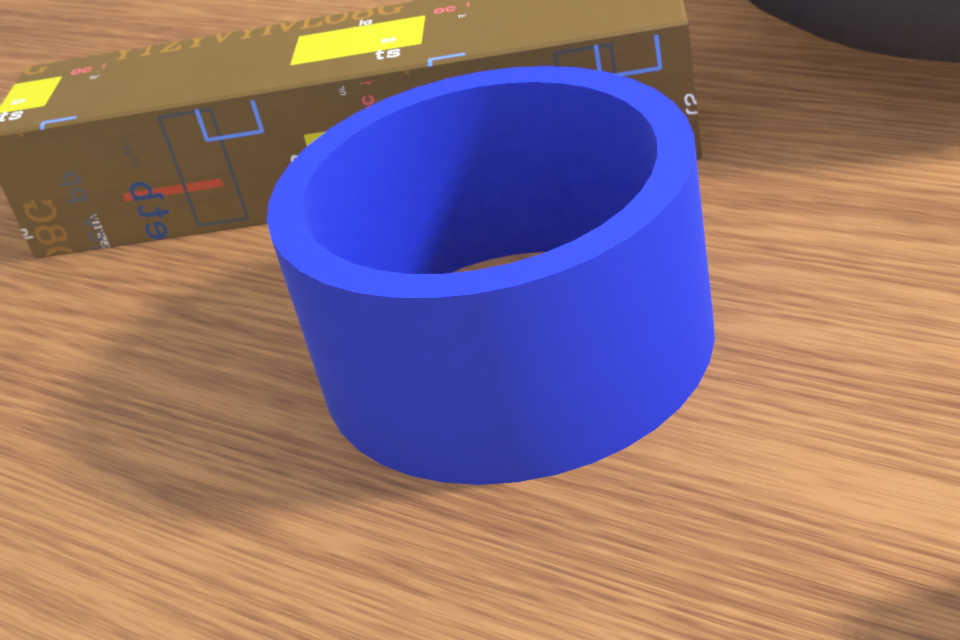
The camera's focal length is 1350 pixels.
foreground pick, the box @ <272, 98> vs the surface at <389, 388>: surface at <389, 388>
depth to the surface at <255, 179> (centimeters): 37.0
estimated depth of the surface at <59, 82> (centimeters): 38.4
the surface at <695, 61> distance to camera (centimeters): 40.9
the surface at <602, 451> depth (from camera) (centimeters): 27.6
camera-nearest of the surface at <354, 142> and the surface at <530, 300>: surface at <530, 300>
